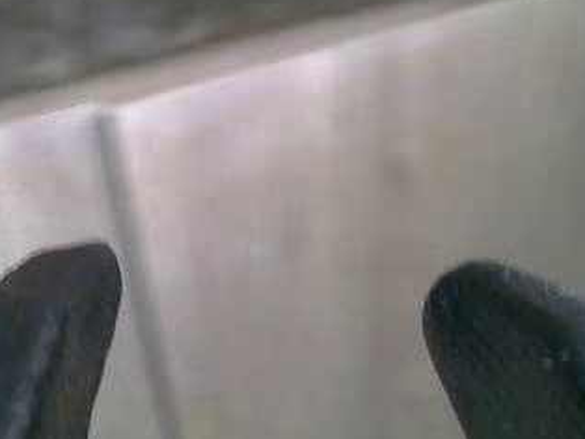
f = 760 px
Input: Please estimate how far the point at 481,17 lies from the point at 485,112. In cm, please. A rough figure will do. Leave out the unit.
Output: 7
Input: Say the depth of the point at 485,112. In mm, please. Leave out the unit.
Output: 548
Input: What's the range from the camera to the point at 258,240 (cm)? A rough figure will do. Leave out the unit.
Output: 50
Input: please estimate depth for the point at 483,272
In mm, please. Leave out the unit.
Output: 98
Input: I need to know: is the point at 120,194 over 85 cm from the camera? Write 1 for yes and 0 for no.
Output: 0
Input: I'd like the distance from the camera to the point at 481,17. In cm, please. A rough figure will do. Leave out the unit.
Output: 51
